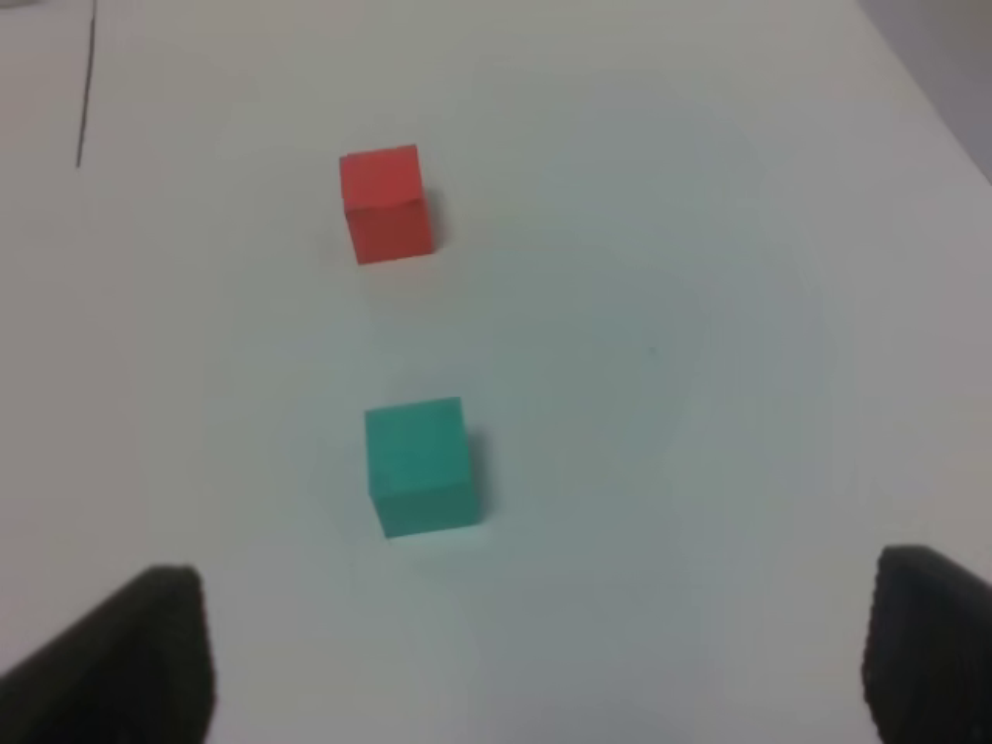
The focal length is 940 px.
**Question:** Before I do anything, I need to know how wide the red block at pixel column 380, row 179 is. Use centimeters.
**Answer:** 3.8 cm or so.

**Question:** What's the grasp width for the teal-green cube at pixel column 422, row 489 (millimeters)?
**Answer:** Around 37 mm, I'd say.

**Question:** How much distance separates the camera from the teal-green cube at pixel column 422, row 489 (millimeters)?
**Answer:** 348 mm from the camera.

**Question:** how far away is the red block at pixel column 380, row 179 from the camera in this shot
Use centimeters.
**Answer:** 45.2 cm.

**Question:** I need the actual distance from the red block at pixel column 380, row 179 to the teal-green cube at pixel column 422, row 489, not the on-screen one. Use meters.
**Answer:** Estimated: 0.173 m.

